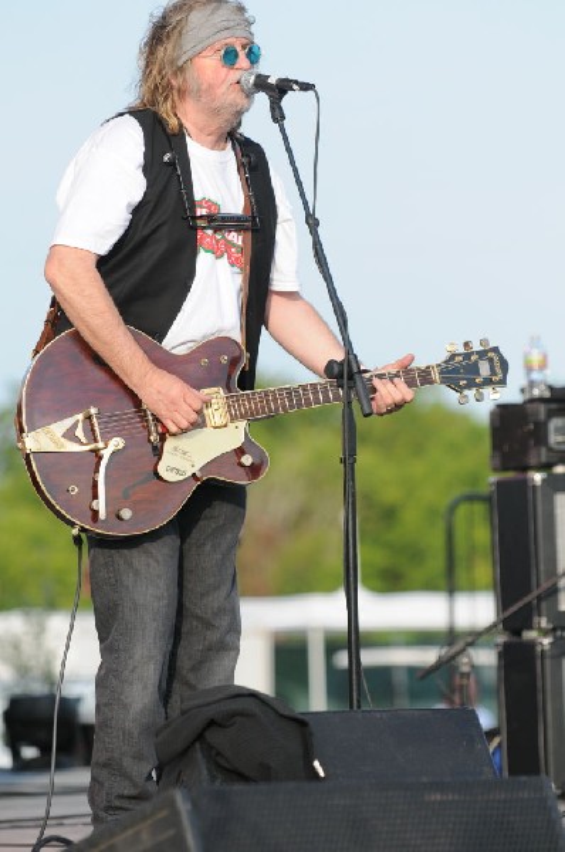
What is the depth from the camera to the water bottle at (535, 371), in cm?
1364.1
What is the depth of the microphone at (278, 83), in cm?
853.1
